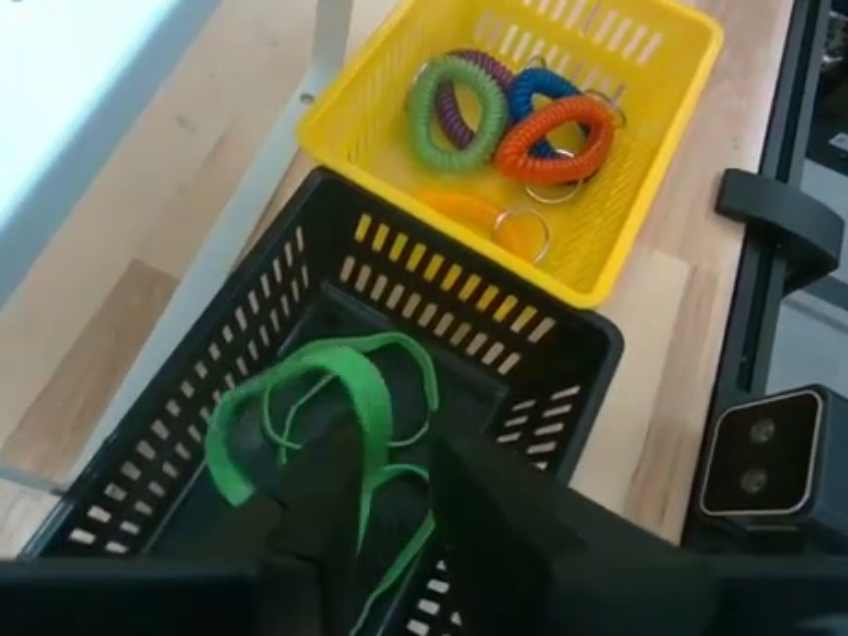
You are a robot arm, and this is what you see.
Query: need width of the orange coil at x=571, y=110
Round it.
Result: The physical width of the orange coil at x=571, y=110 comes out to 0.03 m.
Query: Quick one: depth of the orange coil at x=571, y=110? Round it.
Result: The orange coil at x=571, y=110 lies at roughly 0.25 m from the camera.
